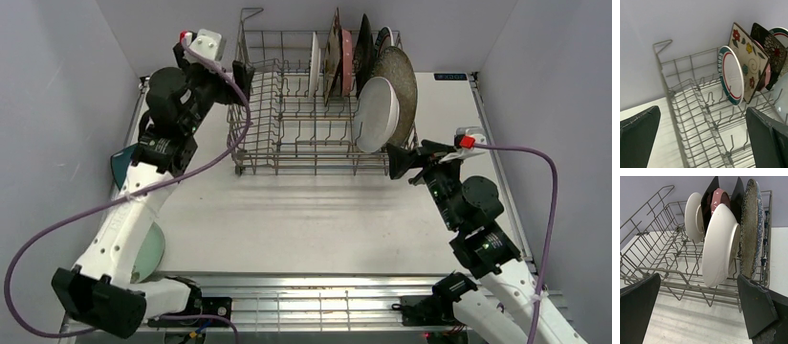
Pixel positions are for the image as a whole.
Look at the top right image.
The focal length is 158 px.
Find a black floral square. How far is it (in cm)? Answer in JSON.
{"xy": [770, 50], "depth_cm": 54.2}
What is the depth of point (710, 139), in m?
0.537
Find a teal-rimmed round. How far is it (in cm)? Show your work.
Position in the image: (731, 74)
Opposite edges: (722, 46), (739, 103)
Apparent size = sqrt((739 - 722)^2 + (103 - 46)^2) = 59 px
True size: about 18.7 cm
Distance from the camera = focal length * true size / apparent size = 158 * 18.7 / 59 = 50.1 cm
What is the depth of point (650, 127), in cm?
12.6
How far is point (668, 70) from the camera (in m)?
0.595
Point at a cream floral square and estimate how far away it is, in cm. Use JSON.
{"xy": [748, 58], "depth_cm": 51.2}
